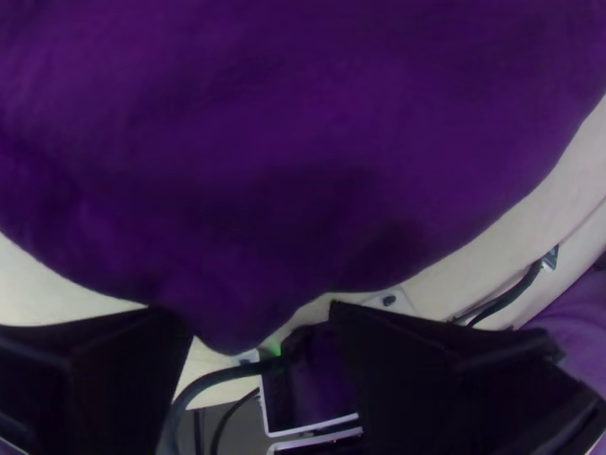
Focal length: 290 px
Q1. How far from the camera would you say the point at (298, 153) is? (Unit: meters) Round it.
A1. 0.07 meters

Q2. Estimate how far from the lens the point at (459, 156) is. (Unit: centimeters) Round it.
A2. 8 centimeters

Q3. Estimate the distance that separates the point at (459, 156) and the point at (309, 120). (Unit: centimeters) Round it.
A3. 5 centimeters

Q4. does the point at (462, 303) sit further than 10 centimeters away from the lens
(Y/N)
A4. Y

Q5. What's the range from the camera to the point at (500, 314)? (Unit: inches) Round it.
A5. 10 inches

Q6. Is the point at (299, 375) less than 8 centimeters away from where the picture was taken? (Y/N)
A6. N

